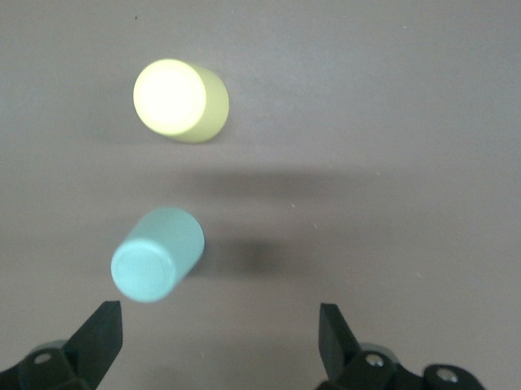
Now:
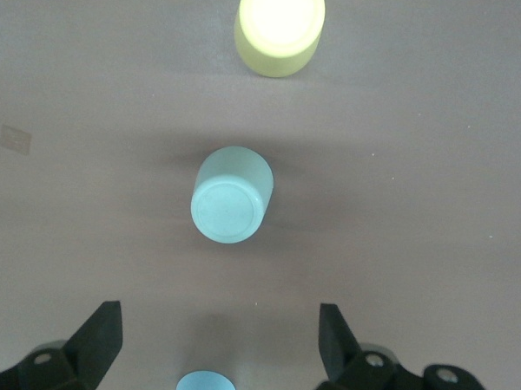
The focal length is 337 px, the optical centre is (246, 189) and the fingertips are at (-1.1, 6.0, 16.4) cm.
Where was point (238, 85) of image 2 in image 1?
[163, 152]
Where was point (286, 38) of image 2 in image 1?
[175, 119]
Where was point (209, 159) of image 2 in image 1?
[142, 220]
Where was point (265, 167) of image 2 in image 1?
[190, 225]
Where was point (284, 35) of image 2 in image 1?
[173, 117]
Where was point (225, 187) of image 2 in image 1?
[137, 251]
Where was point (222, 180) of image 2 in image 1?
[135, 245]
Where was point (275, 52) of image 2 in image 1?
[169, 130]
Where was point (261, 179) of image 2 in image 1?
[180, 238]
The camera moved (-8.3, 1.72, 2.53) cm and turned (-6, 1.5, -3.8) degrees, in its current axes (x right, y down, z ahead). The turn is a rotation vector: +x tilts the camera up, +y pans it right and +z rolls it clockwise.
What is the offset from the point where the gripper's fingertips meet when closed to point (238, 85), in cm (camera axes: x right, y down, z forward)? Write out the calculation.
Match in image 1: (163, 152)
Lens distortion: small
Corrected for the turn = (163, 152) rotated by (6, -1.5, 3.8) degrees = (156, 109)
Parallax in x = 156 - 238 = -82 px
Pixels from centre = 156 - 246 = -90 px
Depth = (focal length * move right - pixels from centre * move ahead) / parallax = (337 * (-8.3) - (-90) * 2.53) / (-82) = (-2797.1 - (-227.7)) / (-82) = -2569.4 / (-82) = 31.3 cm
Right of the camera = (x - centre x) * depth / focal length = (238 - 246) * 31.3 / 337 = -0.7 cm
Down from the camera = (y - centre y) * depth / focal length = (85 - 189) * 31.3 / 337 = -9.7 cm
Offset = (right, down, depth) - fingertips = (-0.7, -9.7, 31.3) - (-1.1, 6.0, 16.4) = (0.4, -15.7, 14.9) cm
Would closing now pinch that exact spot? no
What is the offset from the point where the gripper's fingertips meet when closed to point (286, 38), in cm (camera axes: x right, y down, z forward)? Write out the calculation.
Match in image 1: (175, 119)
Lens distortion: small
Corrected for the turn = (175, 119) rotated by (6, -1.5, 3.8) degrees = (170, 76)
Parallax in x = 170 - 286 = -116 px
Pixels from centre = 170 - 246 = -76 px
Depth = (focal length * move right - pixels from centre * move ahead) / parallax = (337 * (-8.3) - (-76) * 2.53) / (-116) = (-2797.1 - (-192.28)) / (-116) = -2604.82 / (-116) = 22.5 cm
Right of the camera = (x - centre x) * depth / focal length = (286 - 246) * 22.5 / 337 = 2.7 cm
Down from the camera = (y - centre y) * depth / focal length = (38 - 189) * 22.5 / 337 = -10.1 cm
Offset = (right, down, depth) - fingertips = (2.7, -10.1, 22.5) - (-1.1, 6.0, 16.4) = (3.8, -16.1, 6.1) cm
Would closing now pinch that exact spot? no
